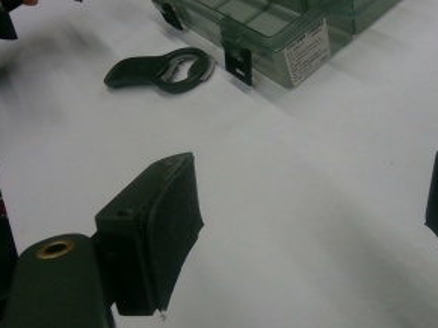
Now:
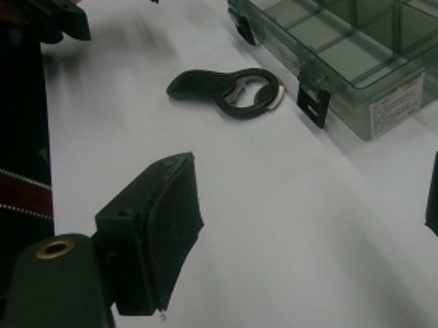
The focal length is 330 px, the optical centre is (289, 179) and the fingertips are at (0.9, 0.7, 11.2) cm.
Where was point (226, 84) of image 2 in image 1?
[160, 64]
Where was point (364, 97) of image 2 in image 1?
[276, 44]
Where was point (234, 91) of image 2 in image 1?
[169, 70]
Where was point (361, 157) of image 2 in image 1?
[287, 103]
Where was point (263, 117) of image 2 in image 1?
[198, 87]
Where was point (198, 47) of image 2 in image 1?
[129, 40]
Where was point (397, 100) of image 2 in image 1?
[308, 47]
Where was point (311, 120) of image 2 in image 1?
[241, 80]
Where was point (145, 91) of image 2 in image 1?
[83, 86]
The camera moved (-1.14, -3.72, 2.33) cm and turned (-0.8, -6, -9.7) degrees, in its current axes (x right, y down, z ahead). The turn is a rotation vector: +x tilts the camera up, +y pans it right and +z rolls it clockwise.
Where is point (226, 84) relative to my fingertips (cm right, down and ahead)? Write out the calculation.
In image 1: (160, 64)
Lens distortion: small
Without the rotation = (160, 64) rotated by (0.8, 6, 9.7) degrees = (218, 46)
Parallax in y = 46 - 84 = -38 px
Pixels from centre = 46 - 179 = -133 px
Depth = (focal length * move down - pixels from centre * move ahead) / parallax = (330 * (-3.72) - (-133) * 2.33) / (-38) = (-1227.6 - (-309.89)) / (-38) = -917.71 / (-38) = 24.2 cm
Right of the camera = (x - centre x) * depth / focal length = (226 - 289) * 24.2 / 330 = -4.6 cm
Down from the camera = (y - centre y) * depth / focal length = (84 - 179) * 24.2 / 330 = -7.0 cm
Offset = (right, down, depth) - fingertips = (-4.6, -7.0, 24.2) - (0.9, 0.7, 11.2) = (-5.5, -7.7, 13.0) cm
Between the fingers? no
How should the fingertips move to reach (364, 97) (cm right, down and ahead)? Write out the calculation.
In image 1: (276, 44)
Lens distortion: small
Without the rotation = (276, 44) rotated by (0.8, 6, 9.7) degrees = (334, 41)
Parallax in y = 41 - 97 = -56 px
Pixels from centre = 41 - 179 = -138 px
Depth = (focal length * move down - pixels from centre * move ahead) / parallax = (330 * (-3.72) - (-138) * 2.33) / (-56) = (-1227.6 - (-321.54)) / (-56) = -906.06 / (-56) = 16.2 cm
Right of the camera = (x - centre x) * depth / focal length = (364 - 289) * 16.2 / 330 = 3.7 cm
Down from the camera = (y - centre y) * depth / focal length = (97 - 179) * 16.2 / 330 = -4.0 cm
Offset = (right, down, depth) - fingertips = (3.7, -4.0, 16.2) - (0.9, 0.7, 11.2) = (2.8, -4.7, 5.0) cm
Between the fingers? no
